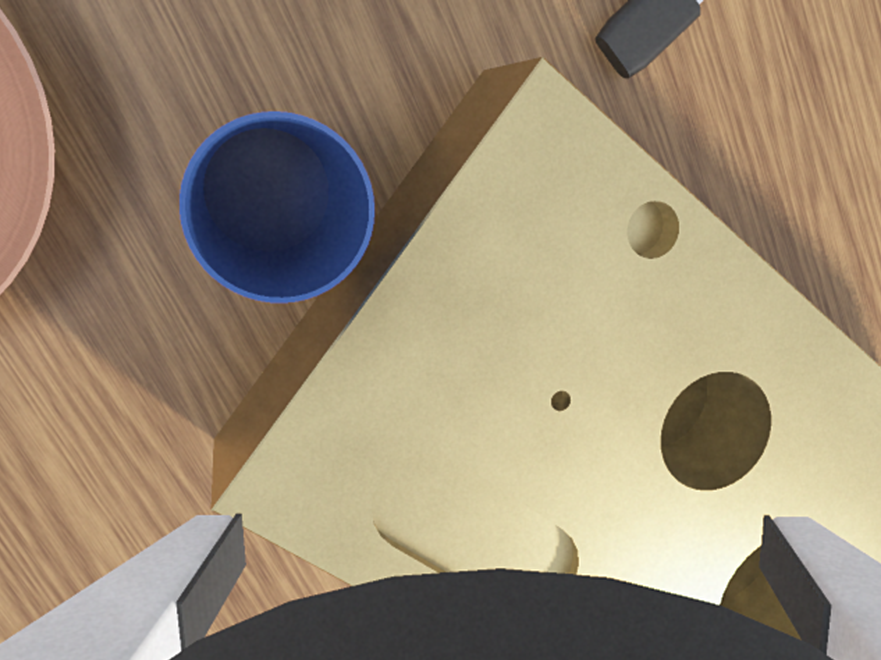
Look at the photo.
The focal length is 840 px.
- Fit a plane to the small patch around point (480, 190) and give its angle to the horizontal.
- About 0 deg.
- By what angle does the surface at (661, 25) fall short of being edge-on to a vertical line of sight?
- About 90 deg.
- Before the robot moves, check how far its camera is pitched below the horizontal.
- About 71 deg.
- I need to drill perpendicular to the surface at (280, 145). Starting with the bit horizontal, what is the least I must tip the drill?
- About 90 deg.
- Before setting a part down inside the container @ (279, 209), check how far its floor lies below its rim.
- About 2 inches.
